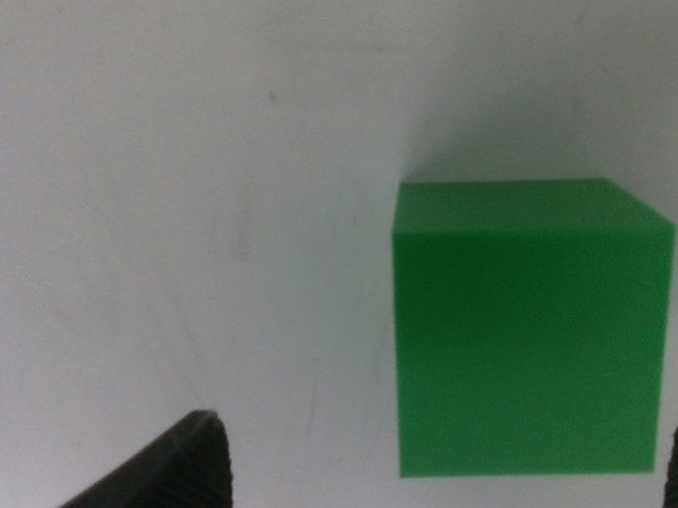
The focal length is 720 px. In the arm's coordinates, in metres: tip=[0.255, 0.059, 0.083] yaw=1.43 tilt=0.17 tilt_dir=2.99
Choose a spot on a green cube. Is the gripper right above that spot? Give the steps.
Green cube: pixel (528, 328)
Going straight down, the gripper lands at: (438, 427)
Error right in the image ≈ 0.016 m
Error up in the image ≈ 0.020 m
Image right, in the arm's axes = (cos(yaw), sin(yaw)) = (cos(1.43), sin(1.43)) = (0.140, 0.990)
Image up, in the arm's axes = (-sin(yaw), cos(yaw)) = (-0.990, 0.140)
Move = error right × image right + error up × image up = 0.016 × (0.140, 0.990) + 0.020 × (-0.990, 0.140) = (-0.018, 0.019) m
New position = tip + move = (0.255, 0.059) + (-0.018, 0.019) = (0.237, 0.078) m
Distance to move = √((-0.018)² + 0.019²) = 0.026 m
Lined up (within 0.02 m)? 0.026 ≥ 0.02, so no
